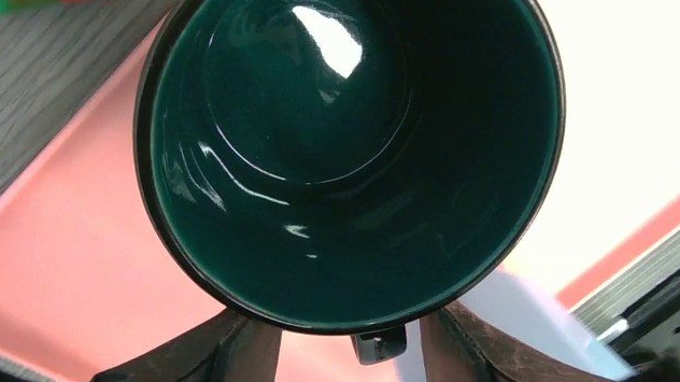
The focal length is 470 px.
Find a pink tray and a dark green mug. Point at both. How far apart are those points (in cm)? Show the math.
Pink tray: pixel (70, 294), depth ≈ 18.7 cm
Dark green mug: pixel (349, 111), depth ≈ 14.2 cm
Gap across the image ≈ 12.9 cm
Depth gap = 18.7 - 14.2 = 4.5 cm
Total distance = √(gap across the image² + depth gap²) = √(12.9² + 4.5²) = 13.7 cm
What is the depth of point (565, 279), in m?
0.245
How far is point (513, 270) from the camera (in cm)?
23.4
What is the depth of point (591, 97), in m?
0.196
